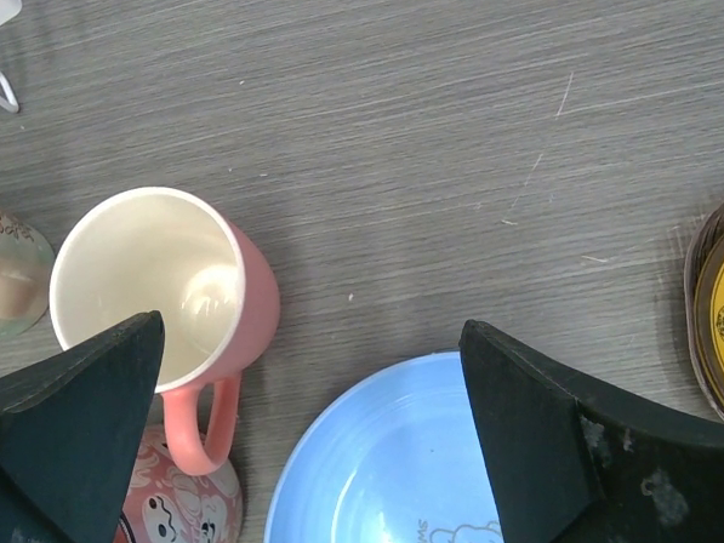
Q1. Is the surface at (49,329) at less than 240 mm from the camera? Yes or no?
A1. No.

Q2. Out of the surface at (191,22) and the surface at (147,435), which is closer in?
A2. surface at (147,435)

Q3. what is distance of the plain pink mug near (153,281) to the camera
Measure in mm.
A3. 259

Q4. Depth check: is the surface at (313,92) in front of the surface at (376,398) from the camera's point of view? Yes or no?
A4. No.

